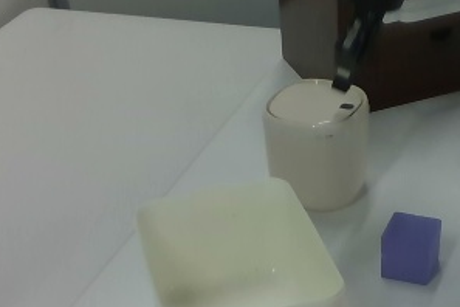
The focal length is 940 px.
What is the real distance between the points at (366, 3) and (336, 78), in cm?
12.1
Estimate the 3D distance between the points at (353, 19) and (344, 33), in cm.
3.9
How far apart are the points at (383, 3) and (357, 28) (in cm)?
4.2
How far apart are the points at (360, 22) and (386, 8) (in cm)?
3.5
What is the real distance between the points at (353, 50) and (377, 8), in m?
0.05
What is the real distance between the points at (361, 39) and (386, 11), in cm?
4.8
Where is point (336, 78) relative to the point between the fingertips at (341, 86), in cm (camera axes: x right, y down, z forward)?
-0.7, -0.6, -2.0
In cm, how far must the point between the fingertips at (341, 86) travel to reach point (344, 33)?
8.2
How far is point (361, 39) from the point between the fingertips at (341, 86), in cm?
9.1
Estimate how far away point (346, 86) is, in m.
1.19
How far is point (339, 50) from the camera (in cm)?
111.5
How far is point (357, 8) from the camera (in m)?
1.10
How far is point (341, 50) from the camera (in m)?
1.11
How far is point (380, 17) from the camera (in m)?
1.14
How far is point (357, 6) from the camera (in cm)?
109.7
